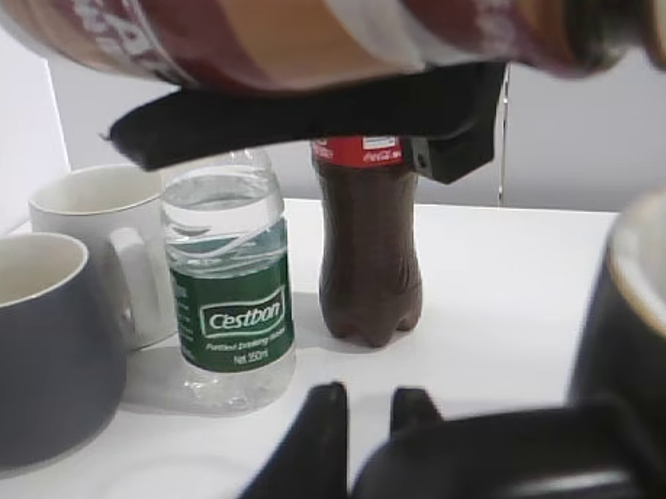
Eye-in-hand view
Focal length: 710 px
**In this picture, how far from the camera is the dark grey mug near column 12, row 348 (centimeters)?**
31 cm

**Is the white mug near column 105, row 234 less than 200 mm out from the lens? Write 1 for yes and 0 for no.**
0

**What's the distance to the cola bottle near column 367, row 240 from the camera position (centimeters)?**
39 cm

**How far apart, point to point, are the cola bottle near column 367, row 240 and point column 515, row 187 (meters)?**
0.27 m

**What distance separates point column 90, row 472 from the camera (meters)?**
0.33 m

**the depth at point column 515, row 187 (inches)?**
25 in

